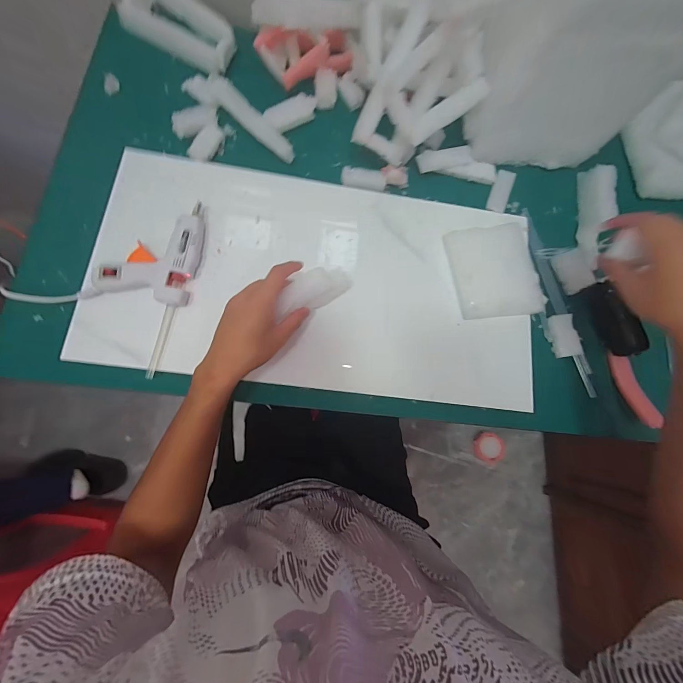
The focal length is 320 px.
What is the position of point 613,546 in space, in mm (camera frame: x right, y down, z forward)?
(794, 600, 921)

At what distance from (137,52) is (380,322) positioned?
1.831 feet

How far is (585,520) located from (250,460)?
3.650 feet

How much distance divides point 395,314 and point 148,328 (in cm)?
31.6

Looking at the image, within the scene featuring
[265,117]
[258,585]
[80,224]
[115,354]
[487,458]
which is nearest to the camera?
[258,585]

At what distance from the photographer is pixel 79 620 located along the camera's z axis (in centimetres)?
21.6

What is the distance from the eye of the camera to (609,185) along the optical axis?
19.08 inches

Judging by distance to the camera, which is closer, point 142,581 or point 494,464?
point 142,581

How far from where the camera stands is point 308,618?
0.217m

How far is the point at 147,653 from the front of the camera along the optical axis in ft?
0.628

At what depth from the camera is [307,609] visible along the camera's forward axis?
22.6 cm

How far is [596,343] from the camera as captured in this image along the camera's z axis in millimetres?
468

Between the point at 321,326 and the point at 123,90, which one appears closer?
the point at 321,326

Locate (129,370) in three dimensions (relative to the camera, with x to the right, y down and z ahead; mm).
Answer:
(-254, 35, 377)

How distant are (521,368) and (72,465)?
1.264 m

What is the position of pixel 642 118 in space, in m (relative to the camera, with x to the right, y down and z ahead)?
(0.507, -0.375, 0.530)

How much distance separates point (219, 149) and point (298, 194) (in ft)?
0.443

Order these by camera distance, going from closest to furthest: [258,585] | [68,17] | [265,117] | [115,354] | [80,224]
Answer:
[258,585], [115,354], [80,224], [265,117], [68,17]

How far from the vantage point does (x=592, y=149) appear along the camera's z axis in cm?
49.4

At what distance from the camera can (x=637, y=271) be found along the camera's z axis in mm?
325

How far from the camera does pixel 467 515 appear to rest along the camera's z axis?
114.9 centimetres

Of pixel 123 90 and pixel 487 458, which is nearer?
pixel 123 90

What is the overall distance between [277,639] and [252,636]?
1.7cm
